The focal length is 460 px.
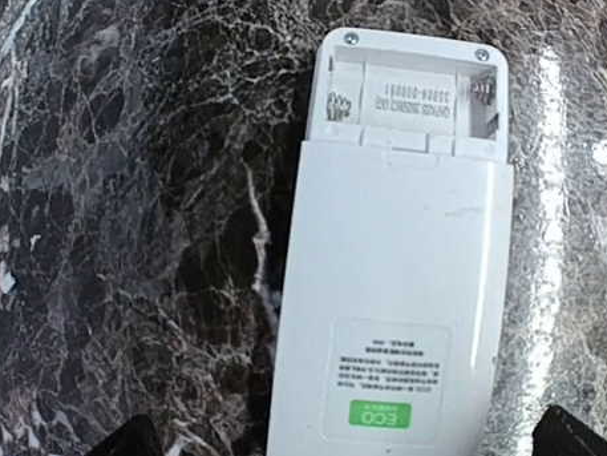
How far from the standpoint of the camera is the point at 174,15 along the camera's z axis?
13.6cm

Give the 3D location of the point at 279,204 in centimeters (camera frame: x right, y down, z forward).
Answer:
(-0.7, -0.7, 12.8)

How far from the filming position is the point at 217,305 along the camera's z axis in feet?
0.418

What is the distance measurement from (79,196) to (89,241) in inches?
0.60

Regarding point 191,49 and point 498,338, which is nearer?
point 498,338

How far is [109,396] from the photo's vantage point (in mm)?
129

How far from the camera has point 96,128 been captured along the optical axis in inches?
5.35

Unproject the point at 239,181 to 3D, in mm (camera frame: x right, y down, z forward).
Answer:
(-18, -13, 129)

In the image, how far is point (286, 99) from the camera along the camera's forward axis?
0.425 ft

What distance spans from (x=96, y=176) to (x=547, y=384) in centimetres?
15.2

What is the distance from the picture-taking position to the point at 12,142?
14.0cm

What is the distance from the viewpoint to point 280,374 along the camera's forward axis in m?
0.107

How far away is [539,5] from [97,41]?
5.95 inches

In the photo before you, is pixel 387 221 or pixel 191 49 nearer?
pixel 387 221

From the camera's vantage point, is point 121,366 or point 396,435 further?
point 121,366

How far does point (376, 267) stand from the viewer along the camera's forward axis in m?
0.106

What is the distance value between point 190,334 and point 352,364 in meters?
0.050

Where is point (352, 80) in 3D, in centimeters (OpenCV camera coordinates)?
(1.3, -3.9, 11.7)

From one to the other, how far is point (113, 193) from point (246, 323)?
5.7 centimetres

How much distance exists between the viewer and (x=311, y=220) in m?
0.109

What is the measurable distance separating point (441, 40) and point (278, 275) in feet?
0.258
